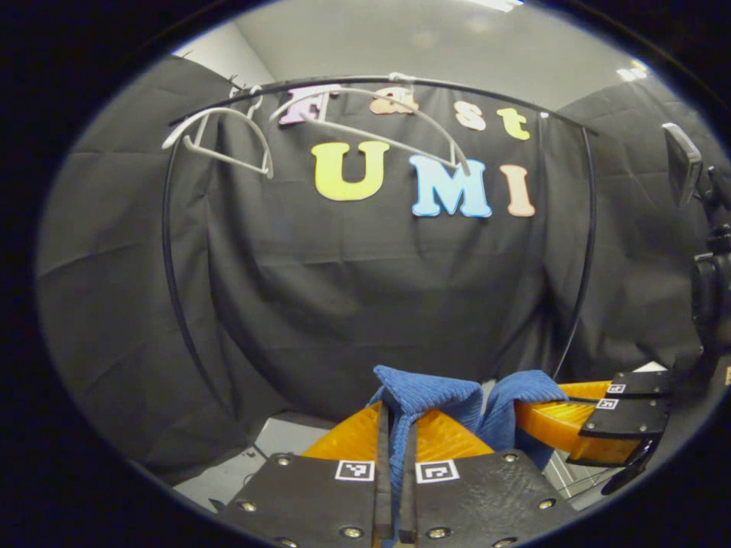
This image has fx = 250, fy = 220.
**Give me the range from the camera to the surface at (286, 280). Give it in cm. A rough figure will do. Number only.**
68

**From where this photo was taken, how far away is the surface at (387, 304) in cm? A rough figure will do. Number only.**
70

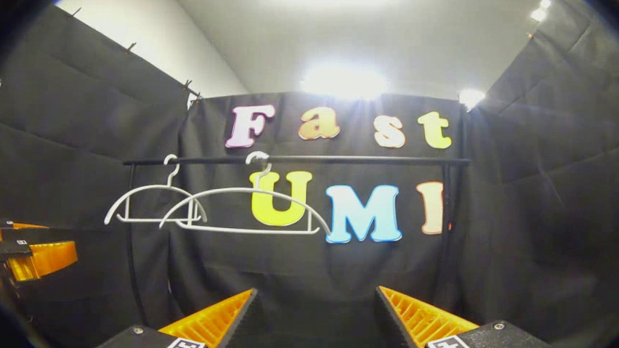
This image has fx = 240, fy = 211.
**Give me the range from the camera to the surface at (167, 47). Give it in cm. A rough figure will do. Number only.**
157

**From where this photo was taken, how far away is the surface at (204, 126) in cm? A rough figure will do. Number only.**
132

